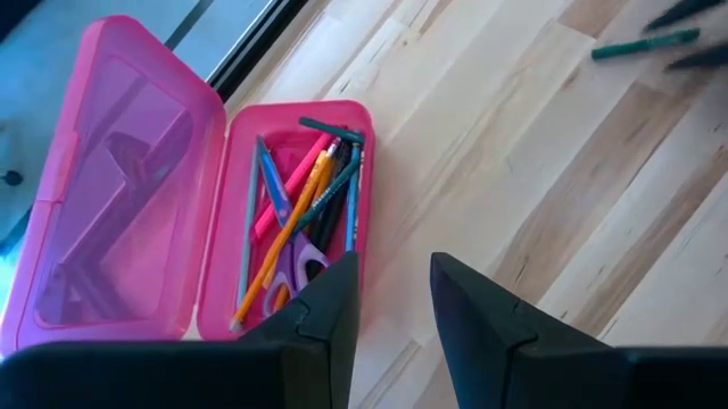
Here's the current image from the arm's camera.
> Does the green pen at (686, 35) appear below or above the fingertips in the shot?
above
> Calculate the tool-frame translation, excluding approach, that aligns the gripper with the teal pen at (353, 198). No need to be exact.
left: 2 cm and down: 5 cm
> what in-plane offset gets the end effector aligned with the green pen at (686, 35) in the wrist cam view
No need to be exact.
right: 25 cm and up: 9 cm
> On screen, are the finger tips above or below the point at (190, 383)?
above
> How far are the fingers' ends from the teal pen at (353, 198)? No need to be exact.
22 cm
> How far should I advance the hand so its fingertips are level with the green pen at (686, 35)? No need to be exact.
23 cm
